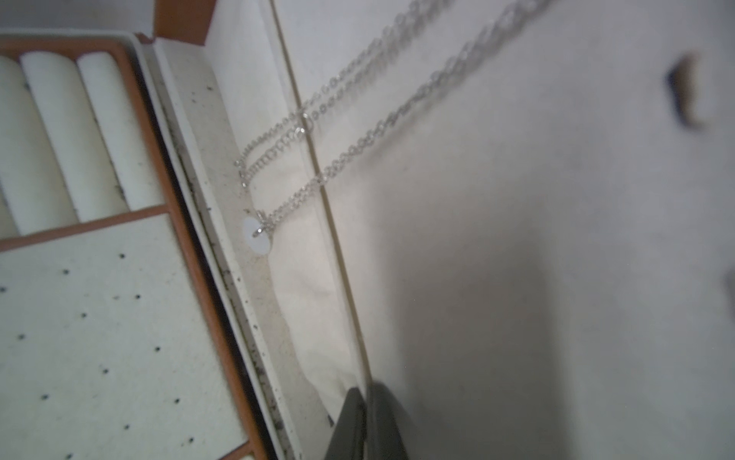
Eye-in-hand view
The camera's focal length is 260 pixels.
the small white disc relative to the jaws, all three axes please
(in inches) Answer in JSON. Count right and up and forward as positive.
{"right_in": -1.8, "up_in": 1.5, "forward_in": 1.5}
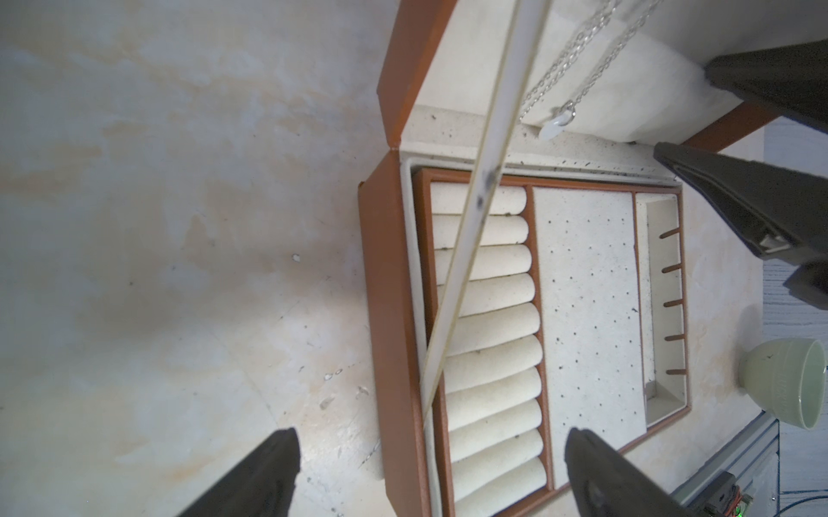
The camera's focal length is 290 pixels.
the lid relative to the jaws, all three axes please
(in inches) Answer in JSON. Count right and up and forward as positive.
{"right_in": 4.8, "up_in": 3.7, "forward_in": 4.6}
